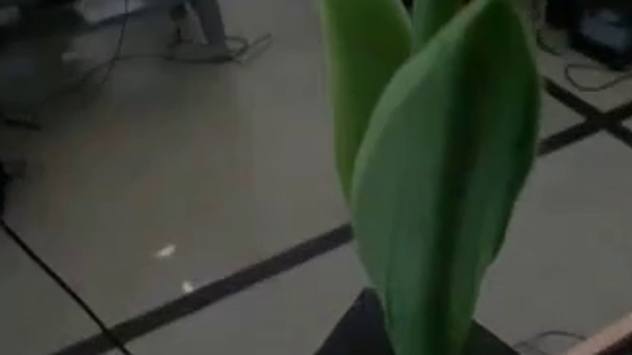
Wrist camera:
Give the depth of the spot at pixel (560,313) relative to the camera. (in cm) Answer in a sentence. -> The range from the camera to the spot at pixel (560,313) is 157.2 centimeters.
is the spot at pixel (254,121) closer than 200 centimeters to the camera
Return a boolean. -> False
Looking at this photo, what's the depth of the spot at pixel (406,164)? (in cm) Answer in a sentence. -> The camera sees the spot at pixel (406,164) at a depth of 7.2 centimeters.
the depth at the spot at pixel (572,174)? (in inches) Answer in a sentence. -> The range from the camera to the spot at pixel (572,174) is 77.9 inches.
